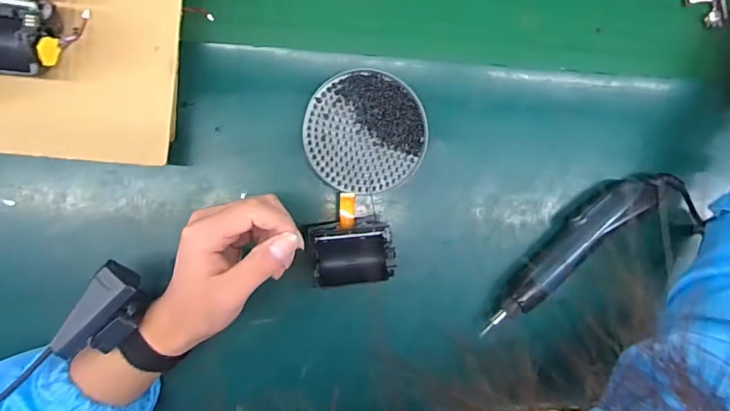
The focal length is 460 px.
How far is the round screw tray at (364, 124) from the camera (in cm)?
43.4
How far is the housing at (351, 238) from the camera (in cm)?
42.2
